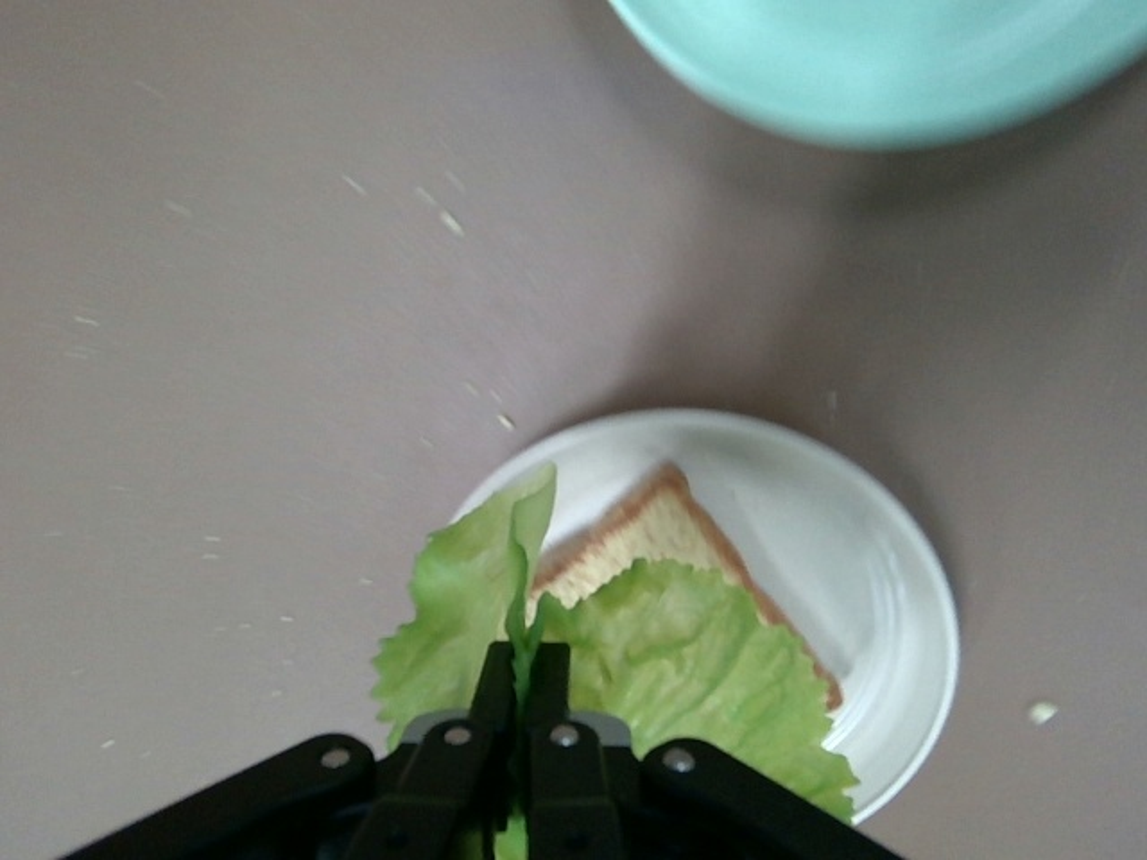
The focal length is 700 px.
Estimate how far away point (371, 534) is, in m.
0.302
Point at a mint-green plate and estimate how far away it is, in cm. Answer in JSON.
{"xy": [843, 72], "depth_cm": 20.7}
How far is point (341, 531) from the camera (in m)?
0.304
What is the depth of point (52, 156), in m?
0.270
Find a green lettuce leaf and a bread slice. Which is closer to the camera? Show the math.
Green lettuce leaf: pixel (674, 654), depth ≈ 16.4 cm
Bread slice: pixel (655, 520), depth ≈ 25.2 cm
Depths: 16.4 < 25.2
Answer: green lettuce leaf
